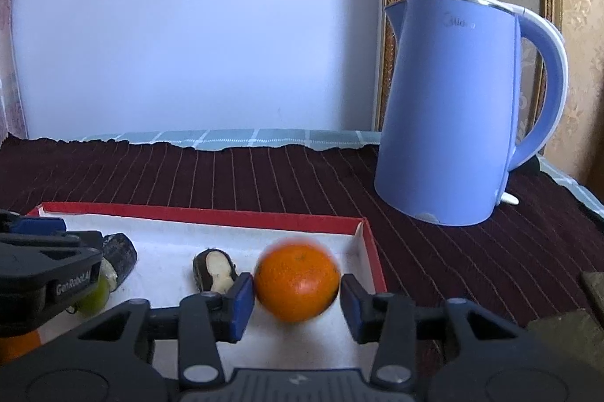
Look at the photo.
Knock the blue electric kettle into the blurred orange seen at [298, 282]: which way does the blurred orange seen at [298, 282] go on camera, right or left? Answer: Left
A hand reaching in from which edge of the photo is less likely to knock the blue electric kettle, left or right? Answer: Left
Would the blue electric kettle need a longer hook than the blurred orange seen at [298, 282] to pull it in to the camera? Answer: Yes
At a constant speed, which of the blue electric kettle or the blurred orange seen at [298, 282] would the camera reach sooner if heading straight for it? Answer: The blurred orange
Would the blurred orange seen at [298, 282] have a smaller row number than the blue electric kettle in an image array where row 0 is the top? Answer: No
